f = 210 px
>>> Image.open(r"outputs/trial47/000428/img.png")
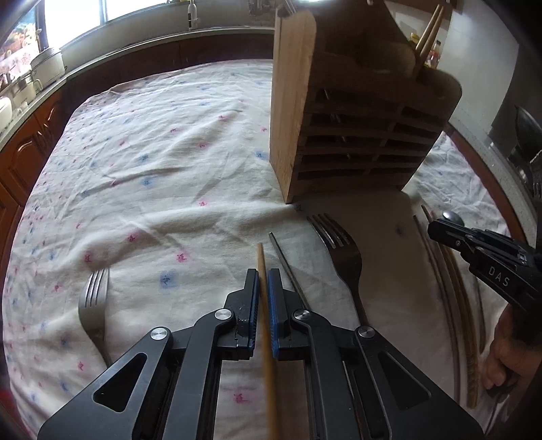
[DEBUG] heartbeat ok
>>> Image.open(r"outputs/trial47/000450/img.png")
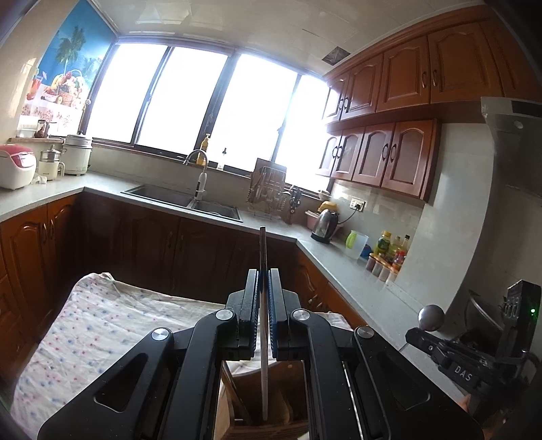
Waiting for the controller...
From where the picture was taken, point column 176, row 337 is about 2.6 inches away.
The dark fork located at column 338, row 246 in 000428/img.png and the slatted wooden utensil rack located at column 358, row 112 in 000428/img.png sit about 3.5 inches from each other.
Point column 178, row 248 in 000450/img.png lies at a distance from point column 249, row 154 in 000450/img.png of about 42.4 inches.
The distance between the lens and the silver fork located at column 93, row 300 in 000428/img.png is 4.1 inches.
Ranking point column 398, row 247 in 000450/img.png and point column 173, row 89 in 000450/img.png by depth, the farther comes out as point column 173, row 89 in 000450/img.png.
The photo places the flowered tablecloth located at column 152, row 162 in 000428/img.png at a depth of 7.2 inches.
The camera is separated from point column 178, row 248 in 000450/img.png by 46.3 inches.
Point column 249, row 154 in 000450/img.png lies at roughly 71.8 inches from the camera.
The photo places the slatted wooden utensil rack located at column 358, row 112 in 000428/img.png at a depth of 4.0 inches.
